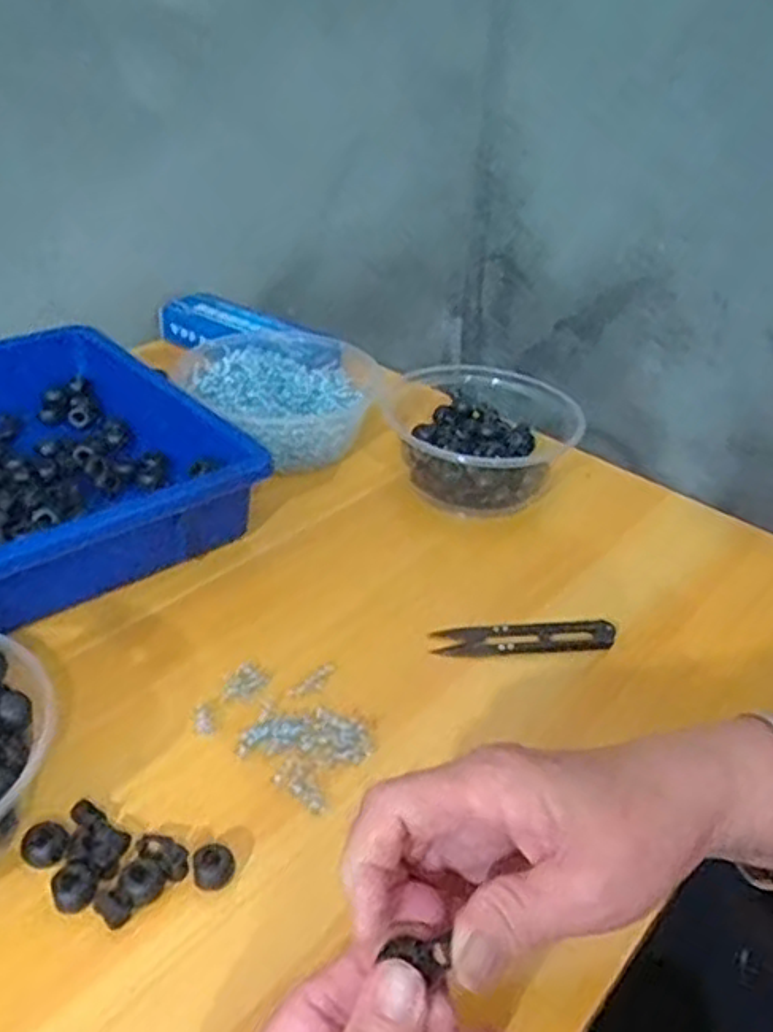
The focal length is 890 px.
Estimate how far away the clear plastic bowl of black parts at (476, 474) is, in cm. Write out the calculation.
Opposite edges: (390, 422), (586, 422)
Actual span ≈ 13.8 cm
Span in the image = 586 - 390 = 196 px
Depth = focal length · actual span / span in the image = 890 · 13.8 / 196 = 62.7 cm
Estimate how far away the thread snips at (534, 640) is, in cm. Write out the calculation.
Opposite edges: (437, 644), (617, 633)
Actual span ≈ 10.0 cm
Span in the image = √((617 - 437)² + (644 - 633)²) = 180 px
Depth = focal length · actual span / span in the image = 890 · 10.0 / 180 = 49.4 cm
